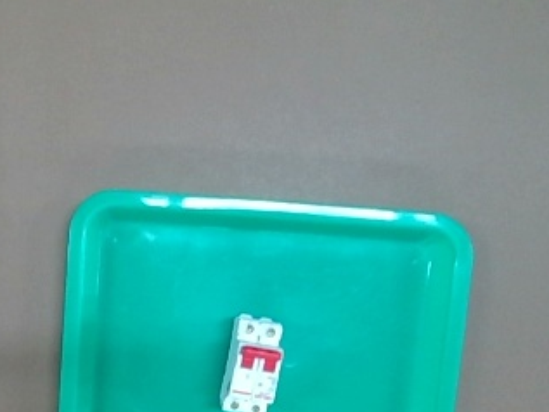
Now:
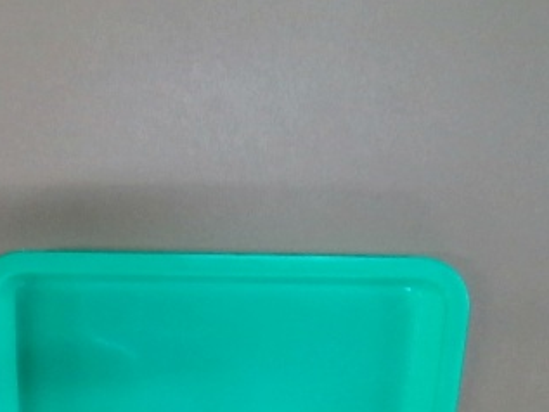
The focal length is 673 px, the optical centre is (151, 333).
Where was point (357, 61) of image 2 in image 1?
[384, 61]
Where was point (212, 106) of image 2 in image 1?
[269, 90]
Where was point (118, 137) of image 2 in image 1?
[194, 110]
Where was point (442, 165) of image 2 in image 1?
[451, 145]
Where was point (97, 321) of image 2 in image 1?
[167, 257]
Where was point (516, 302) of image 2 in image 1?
[513, 261]
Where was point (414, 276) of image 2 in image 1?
[427, 228]
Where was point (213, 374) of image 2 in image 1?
[259, 308]
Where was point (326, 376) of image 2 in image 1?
[353, 315]
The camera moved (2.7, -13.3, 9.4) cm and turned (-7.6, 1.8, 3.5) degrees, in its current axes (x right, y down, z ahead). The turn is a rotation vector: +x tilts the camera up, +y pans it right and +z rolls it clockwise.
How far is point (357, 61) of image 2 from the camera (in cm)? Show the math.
In image 1: (384, 61)
Lens distortion: small
With the camera's turn undone = (384, 61) rotated by (7.6, -1.8, -3.5) degrees = (355, -60)
Disparity in y = -60 - 61 = -121 px
Pixels from centre = -60 - 333 = -393 px
Depth = (focal length × move down - pixels from centre × move ahead) / disparity = (673 × (-13.3) - (-393) × 9.4) / (-121) = (-8950.9 - (-3694.2)) / (-121) = -5256.7 / (-121) = 43.4 cm
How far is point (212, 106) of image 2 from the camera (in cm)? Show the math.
In image 1: (269, 90)
Lens distortion: small
With the camera's turn undone = (269, 90) rotated by (7.6, -1.8, -3.5) degrees = (235, -22)
Disparity in y = -22 - 106 = -128 px
Pixels from centre = -22 - 333 = -355 px
Depth = (focal length × move down - pixels from centre × move ahead) / disparity = (673 × (-13.3) - (-355) × 9.4) / (-128) = (-8950.9 - (-3337)) / (-128) = -5613.9 / (-128) = 43.9 cm
